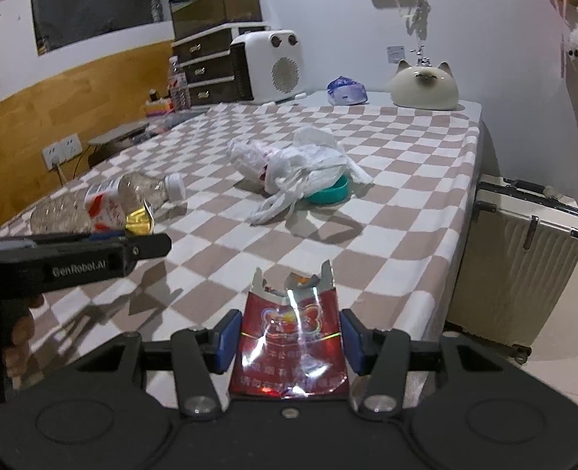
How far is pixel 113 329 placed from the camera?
0.662 ft

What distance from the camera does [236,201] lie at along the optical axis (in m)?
0.343

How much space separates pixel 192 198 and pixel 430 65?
0.613m

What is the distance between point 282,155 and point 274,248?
0.103 metres

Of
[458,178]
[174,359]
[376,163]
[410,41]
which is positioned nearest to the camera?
[174,359]

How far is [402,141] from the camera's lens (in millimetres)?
438

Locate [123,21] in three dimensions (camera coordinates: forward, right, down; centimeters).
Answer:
(97.2, -74.2, -95.4)

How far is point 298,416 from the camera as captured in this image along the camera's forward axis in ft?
0.173

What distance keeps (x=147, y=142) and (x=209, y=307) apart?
57.9cm

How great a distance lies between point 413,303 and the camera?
0.171 meters

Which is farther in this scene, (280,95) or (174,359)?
(280,95)

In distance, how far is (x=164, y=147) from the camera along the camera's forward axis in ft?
2.059

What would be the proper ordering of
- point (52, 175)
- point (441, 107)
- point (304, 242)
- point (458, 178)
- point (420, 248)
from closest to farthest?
point (420, 248)
point (304, 242)
point (458, 178)
point (441, 107)
point (52, 175)

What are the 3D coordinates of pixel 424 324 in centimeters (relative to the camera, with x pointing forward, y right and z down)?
(16.0, 7.8, 5.2)

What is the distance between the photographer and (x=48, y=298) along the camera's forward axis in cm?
23.9

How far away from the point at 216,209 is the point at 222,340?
0.253m

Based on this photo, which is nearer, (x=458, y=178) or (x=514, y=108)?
(x=458, y=178)

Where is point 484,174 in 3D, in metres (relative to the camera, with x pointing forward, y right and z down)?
(0.754, 0.570, -0.180)

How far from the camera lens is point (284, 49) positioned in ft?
2.500

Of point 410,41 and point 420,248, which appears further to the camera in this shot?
point 410,41

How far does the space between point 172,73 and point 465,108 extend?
3.135 feet

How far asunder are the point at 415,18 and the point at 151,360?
95.0 cm

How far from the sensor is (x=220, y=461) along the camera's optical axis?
0.040m
